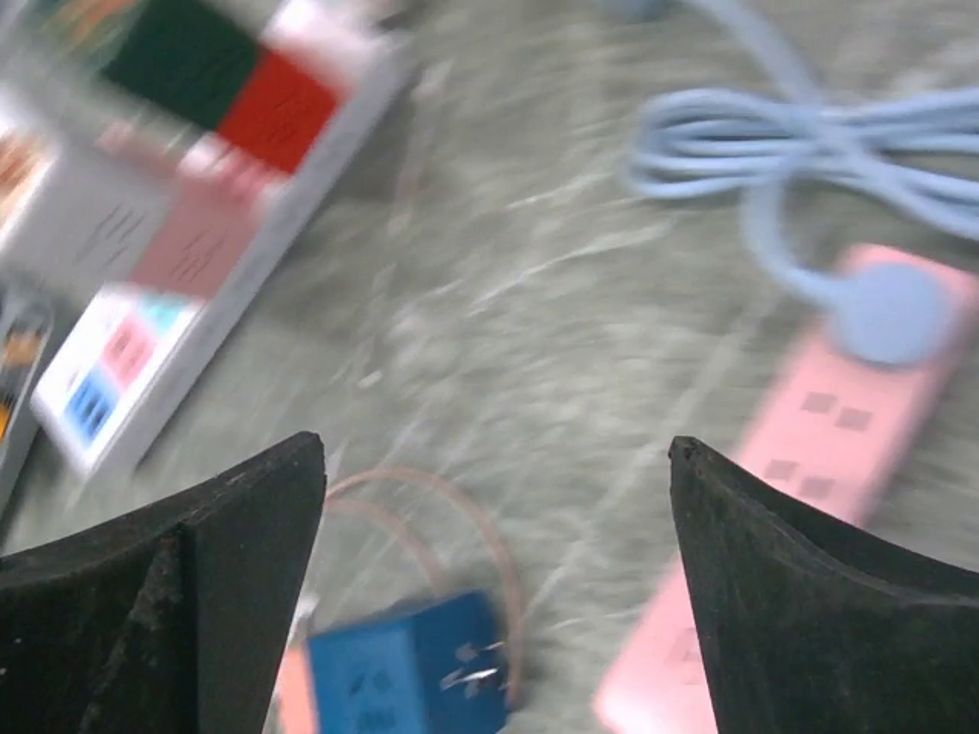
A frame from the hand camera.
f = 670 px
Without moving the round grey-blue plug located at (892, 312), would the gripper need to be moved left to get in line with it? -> No.
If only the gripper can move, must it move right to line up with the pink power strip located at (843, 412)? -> Yes.
